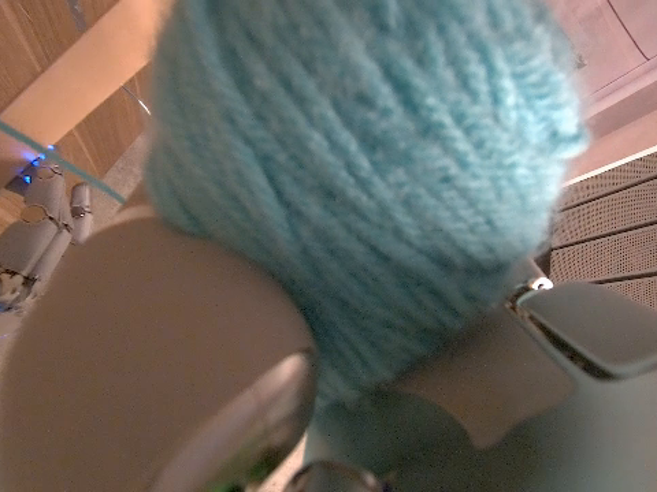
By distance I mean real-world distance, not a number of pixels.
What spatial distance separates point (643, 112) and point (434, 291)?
0.629 metres

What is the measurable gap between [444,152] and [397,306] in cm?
3.1

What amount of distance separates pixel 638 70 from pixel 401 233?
1.956 ft

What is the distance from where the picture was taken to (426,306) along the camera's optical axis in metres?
0.063

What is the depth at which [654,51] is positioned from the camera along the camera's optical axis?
0.370 meters

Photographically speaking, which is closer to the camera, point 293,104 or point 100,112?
point 293,104

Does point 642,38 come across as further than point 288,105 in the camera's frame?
Yes

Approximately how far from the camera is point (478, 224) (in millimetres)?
61

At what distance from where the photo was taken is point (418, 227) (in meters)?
0.060

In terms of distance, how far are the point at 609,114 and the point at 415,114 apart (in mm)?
618

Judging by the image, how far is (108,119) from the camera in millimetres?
719

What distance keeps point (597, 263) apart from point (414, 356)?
1.316 m

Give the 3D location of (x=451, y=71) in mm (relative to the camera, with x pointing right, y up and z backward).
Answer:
(24, 30, -56)

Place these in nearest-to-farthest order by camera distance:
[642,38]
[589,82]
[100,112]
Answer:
[642,38] → [589,82] → [100,112]

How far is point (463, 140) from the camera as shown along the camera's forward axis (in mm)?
58

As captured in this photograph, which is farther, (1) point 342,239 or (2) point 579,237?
(2) point 579,237

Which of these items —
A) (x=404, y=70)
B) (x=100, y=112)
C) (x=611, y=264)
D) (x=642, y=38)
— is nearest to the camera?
(x=404, y=70)

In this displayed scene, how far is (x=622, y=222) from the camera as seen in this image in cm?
94.7

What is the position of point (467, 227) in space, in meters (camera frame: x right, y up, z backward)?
(0.030, 0.004, -0.061)

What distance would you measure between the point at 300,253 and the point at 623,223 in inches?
54.12

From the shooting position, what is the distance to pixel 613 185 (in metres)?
1.023

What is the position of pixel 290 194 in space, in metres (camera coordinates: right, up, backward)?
(-0.007, 0.009, -0.063)

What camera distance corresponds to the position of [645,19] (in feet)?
1.171
